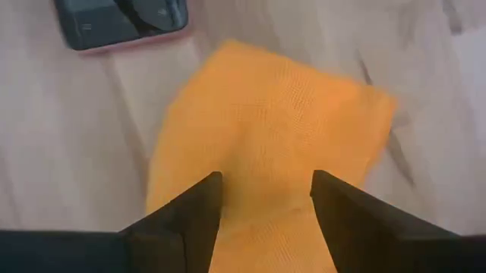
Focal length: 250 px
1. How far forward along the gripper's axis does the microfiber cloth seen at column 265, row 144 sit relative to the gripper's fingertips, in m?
~0.018 meters
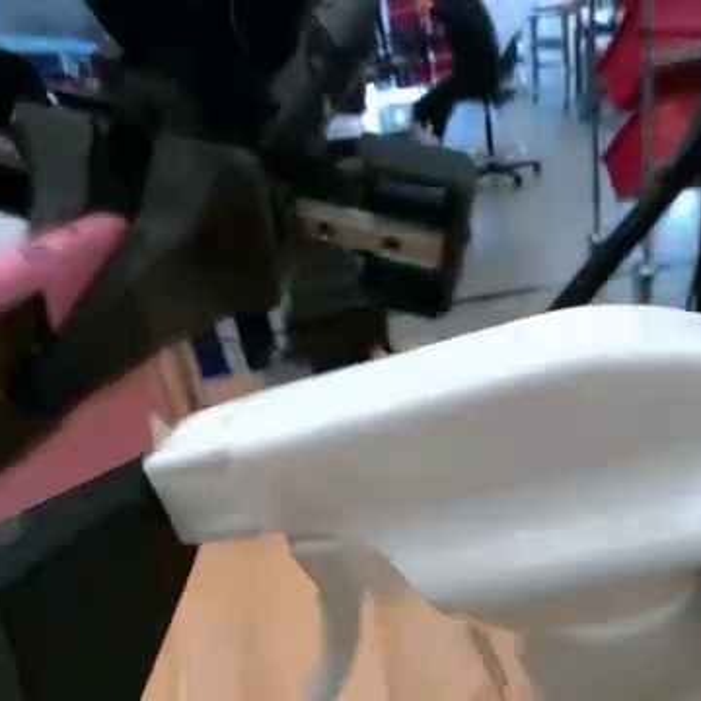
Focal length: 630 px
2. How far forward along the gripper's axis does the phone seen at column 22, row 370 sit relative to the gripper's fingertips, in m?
~0.037 meters
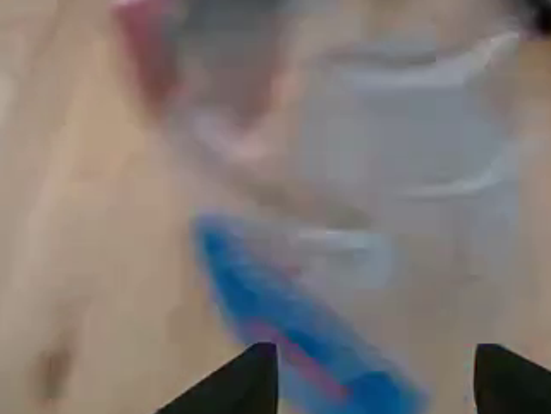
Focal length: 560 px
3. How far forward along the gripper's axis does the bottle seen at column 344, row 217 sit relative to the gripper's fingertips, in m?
~0.180 meters
